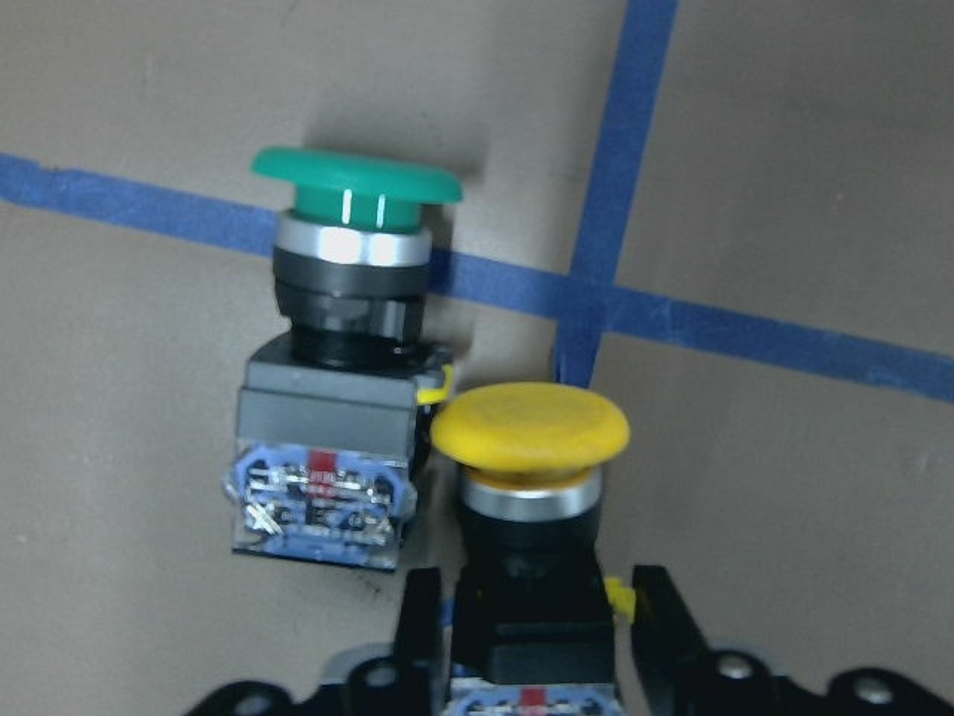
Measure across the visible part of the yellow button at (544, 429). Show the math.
Actual size ≈ 3.7 cm
Edge pixels: (433, 429), (628, 429)
Size in pixels = 628 − 433 = 195 px
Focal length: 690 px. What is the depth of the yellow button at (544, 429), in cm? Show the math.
Depth = focal length × actual size / size in pixels = 690 × 3.7 / 195 = 13.1 cm
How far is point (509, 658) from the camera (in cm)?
11.6
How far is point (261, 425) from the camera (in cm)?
12.8
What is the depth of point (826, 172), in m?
0.146
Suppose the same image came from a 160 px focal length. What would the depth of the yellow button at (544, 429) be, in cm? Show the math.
Depth = focal length × actual size / size in pixels = 160 × 3.7 / 195 = 3.0 cm
